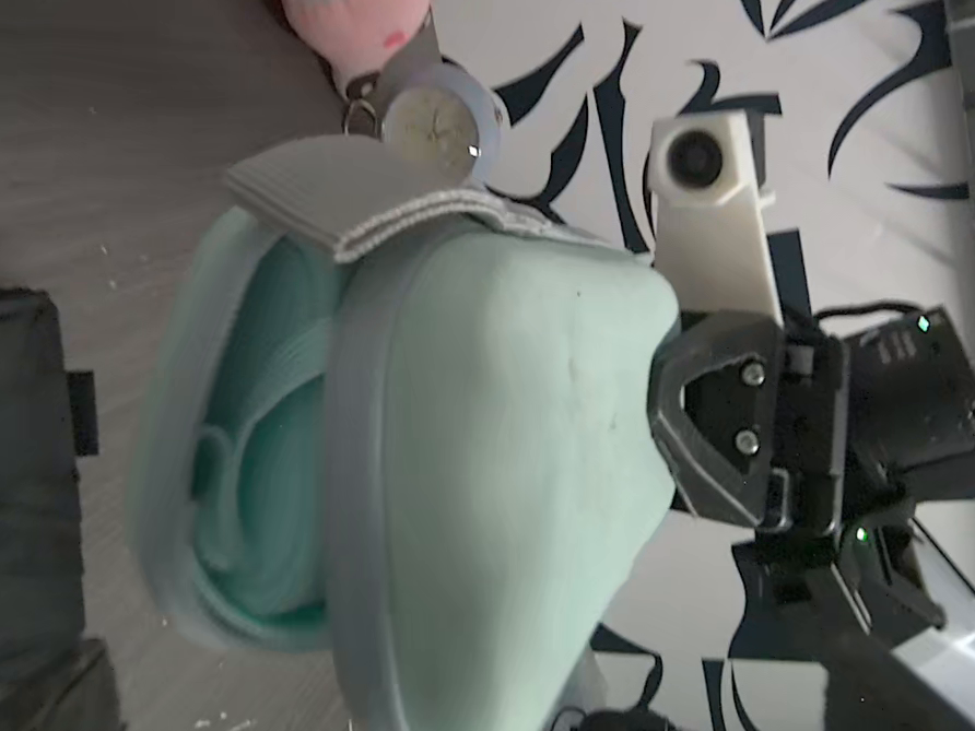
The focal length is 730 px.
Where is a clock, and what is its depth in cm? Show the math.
Location: (441, 115)
Endpoints: (380, 85), (499, 146)
Size in pixels = sqrt((499 - 380)^2 + (146 - 85)^2) = 134 px
True size ≈ 9.3 cm
Distance = focal length * true size / size in pixels = 730 * 9.3 / 134 = 50.7 cm
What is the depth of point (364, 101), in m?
0.538
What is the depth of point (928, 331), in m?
0.298
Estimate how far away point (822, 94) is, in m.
0.658
